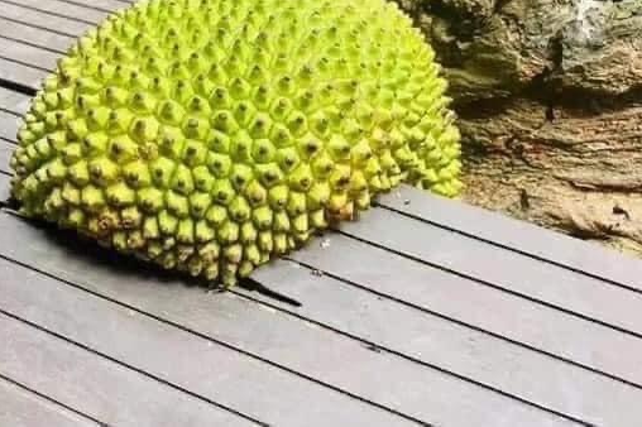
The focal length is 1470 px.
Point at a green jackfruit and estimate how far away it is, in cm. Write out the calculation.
Location: (235, 120)
Edges: (12, 166), (440, 78)
Apparent size = sqrt((440 - 12)^2 + (166 - 78)^2) = 437 px
Actual size ≈ 32.0 cm
Depth = focal length * actual size / apparent size = 1470 * 32.0 / 437 = 107.6 cm
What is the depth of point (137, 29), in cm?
110.8
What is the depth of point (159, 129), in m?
1.05
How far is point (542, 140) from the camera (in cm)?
120.7
